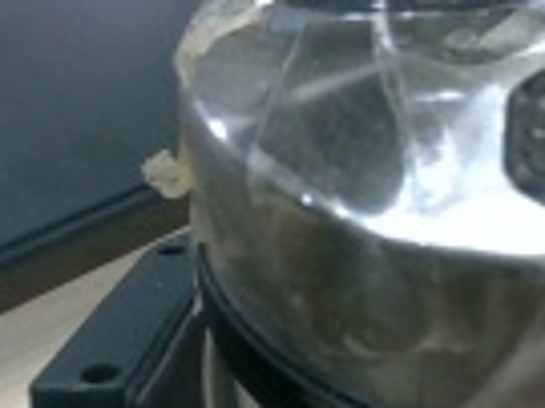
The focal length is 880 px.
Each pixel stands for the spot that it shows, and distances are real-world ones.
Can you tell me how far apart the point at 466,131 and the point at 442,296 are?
11 millimetres

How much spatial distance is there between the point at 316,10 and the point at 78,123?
0.695 ft

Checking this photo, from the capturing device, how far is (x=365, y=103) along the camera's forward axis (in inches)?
2.02

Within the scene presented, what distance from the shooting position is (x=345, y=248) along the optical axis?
4.4 cm

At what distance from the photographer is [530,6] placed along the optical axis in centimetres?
5.9

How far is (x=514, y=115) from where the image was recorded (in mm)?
48

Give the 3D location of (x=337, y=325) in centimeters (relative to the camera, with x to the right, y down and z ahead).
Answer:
(0.4, 0.6, 4.7)

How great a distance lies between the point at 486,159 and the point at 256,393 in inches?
0.86

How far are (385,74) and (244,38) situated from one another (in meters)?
0.011

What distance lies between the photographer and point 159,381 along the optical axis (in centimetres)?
7.5

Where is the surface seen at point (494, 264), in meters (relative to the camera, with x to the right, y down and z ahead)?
(0.010, 0.003, 0.040)

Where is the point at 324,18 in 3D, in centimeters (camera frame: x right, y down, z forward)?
(0.4, -1.3, 6.1)

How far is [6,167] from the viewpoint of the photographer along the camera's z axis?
0.821ft

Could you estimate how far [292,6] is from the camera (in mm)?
63

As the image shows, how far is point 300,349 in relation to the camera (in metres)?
0.050

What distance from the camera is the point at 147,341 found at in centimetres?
7.8

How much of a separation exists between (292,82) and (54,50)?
10.43 inches
